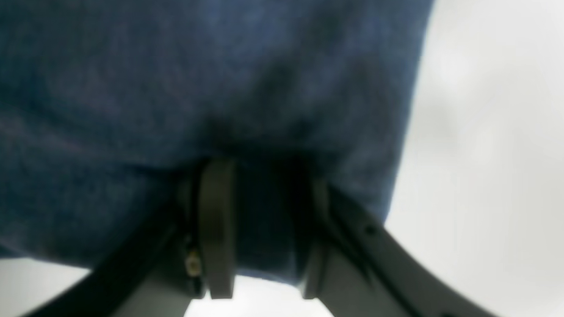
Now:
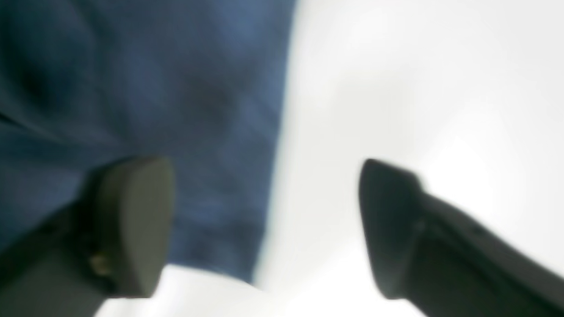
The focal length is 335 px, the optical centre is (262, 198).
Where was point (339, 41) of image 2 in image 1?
out of view
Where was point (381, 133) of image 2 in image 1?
out of view
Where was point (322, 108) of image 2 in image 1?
[550, 2]
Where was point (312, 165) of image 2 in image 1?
[502, 130]
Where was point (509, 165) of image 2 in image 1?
out of view
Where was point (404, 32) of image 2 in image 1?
out of view
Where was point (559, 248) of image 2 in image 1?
out of view
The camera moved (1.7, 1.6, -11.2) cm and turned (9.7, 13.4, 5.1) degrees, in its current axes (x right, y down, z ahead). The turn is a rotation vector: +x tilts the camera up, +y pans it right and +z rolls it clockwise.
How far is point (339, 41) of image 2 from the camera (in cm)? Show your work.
In image 1: out of view, so can't triangulate
Depth by eye: about 25.3 cm
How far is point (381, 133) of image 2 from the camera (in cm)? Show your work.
In image 1: out of view, so can't triangulate
Depth by eye: about 26.5 cm
